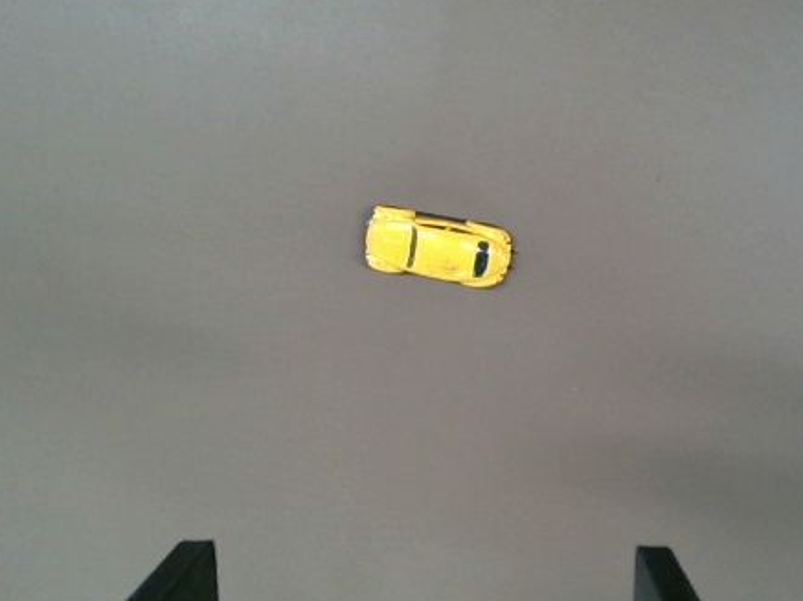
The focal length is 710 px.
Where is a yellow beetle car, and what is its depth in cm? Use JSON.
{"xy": [419, 243], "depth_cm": 49.9}
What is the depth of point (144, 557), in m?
0.61
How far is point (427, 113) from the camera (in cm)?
51.7
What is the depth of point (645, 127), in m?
0.51
